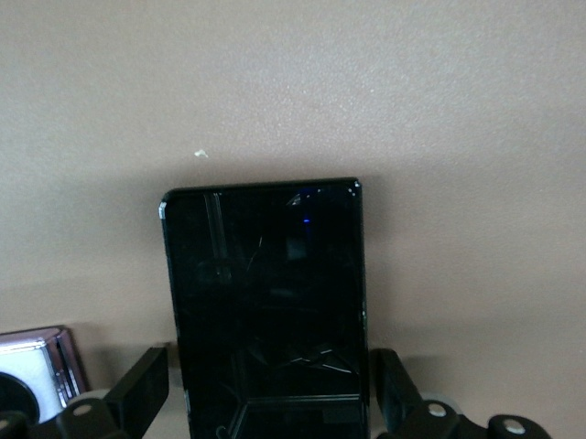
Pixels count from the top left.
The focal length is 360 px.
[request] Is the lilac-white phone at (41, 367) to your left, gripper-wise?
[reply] Yes.
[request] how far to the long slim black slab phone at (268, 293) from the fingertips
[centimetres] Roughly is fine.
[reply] 5 cm.
